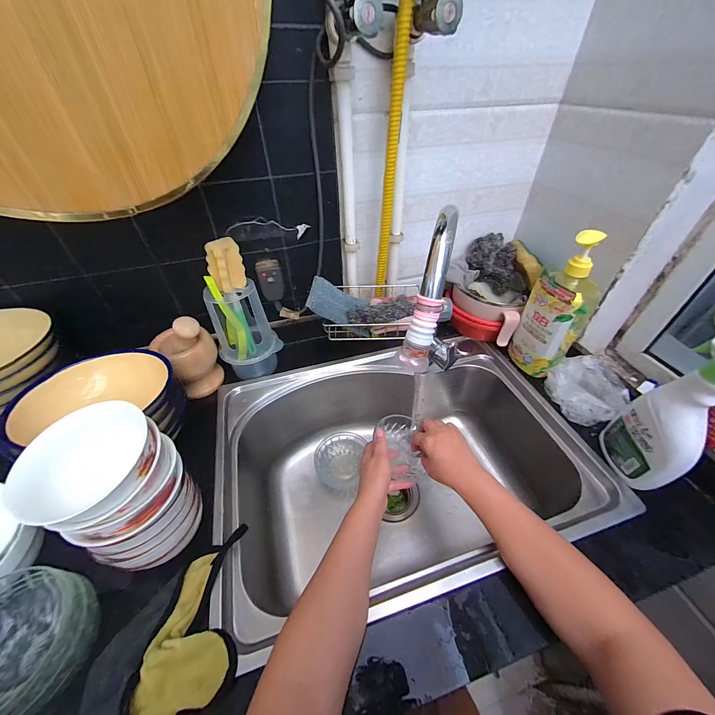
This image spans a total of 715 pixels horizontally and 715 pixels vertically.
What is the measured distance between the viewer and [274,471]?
62.7 centimetres

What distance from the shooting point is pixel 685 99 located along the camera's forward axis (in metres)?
0.386

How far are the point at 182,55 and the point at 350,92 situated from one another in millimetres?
223

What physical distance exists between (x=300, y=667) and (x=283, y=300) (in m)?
0.545

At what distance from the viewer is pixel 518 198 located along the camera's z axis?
2.129 feet

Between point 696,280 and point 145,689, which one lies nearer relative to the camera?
point 145,689

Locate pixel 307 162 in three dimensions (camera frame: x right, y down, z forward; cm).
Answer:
(-8.0, -31.2, 48.8)

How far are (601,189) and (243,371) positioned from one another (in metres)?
0.718

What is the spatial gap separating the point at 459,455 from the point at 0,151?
619 mm

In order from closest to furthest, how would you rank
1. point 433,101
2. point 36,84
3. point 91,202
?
point 36,84
point 91,202
point 433,101

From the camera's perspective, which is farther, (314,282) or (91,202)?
(314,282)

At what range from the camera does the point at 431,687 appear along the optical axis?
0.317 metres

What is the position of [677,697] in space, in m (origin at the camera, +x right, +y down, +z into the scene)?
(0.258, 0.274, 0.246)

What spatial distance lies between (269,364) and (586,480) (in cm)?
59.1

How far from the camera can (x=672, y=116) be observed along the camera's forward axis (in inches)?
15.80

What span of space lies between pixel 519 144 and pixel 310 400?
0.642 meters

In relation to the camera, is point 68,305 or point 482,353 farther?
point 482,353

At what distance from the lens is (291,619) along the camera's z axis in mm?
302

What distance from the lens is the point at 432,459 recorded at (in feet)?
1.503

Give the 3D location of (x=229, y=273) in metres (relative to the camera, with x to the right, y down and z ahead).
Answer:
(-0.210, -0.139, 0.500)

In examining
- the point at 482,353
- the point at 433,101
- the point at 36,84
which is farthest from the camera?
the point at 482,353

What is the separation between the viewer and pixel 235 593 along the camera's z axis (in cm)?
37.4

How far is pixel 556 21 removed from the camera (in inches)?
18.03
